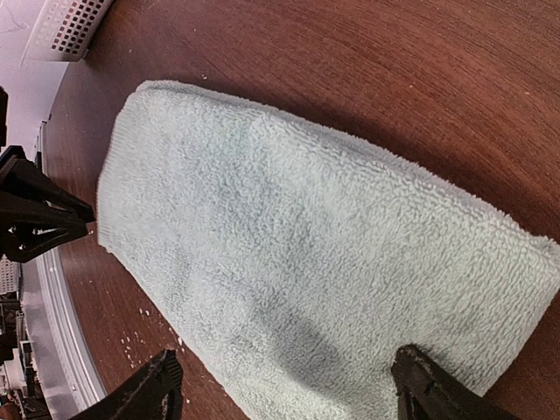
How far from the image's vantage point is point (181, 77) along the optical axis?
0.189m

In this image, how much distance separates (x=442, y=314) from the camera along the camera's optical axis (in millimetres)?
80

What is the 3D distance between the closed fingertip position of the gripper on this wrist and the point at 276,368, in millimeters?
21

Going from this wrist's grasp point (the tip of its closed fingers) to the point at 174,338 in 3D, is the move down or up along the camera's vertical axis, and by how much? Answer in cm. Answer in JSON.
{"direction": "down", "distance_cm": 2.9}

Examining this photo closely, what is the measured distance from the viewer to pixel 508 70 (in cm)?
8.2

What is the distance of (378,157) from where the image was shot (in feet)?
0.304

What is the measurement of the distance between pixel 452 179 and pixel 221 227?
0.316ft

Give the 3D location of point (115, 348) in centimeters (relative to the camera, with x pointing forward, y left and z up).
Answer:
(22.1, 15.5, -12.9)

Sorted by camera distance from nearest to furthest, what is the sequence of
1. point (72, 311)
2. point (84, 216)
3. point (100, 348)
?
point (84, 216)
point (100, 348)
point (72, 311)

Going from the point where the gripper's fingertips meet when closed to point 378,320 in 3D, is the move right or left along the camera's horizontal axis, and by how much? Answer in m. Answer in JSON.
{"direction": "right", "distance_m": 0.030}

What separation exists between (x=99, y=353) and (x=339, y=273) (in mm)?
291

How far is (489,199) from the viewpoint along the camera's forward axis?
0.087m

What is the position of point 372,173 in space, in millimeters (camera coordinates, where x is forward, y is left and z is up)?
(91, -28, 11)

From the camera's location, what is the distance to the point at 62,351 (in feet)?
1.071

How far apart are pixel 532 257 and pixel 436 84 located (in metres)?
0.073

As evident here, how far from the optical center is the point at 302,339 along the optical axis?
106mm

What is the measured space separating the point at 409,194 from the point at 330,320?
52mm

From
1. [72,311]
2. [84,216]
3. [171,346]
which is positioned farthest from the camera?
[72,311]

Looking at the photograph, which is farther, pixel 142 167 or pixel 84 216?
pixel 84 216

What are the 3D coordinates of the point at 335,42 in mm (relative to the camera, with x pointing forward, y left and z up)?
(124, -24, 79)

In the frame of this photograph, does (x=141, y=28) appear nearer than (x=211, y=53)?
No

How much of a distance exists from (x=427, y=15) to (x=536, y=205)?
90mm

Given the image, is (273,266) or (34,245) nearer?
(273,266)

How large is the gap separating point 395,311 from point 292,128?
74 millimetres

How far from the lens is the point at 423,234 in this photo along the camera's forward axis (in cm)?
8.3

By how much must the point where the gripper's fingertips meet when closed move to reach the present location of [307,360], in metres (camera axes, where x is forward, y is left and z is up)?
(0.012, -0.007, -0.004)

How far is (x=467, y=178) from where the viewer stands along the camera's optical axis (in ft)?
0.304
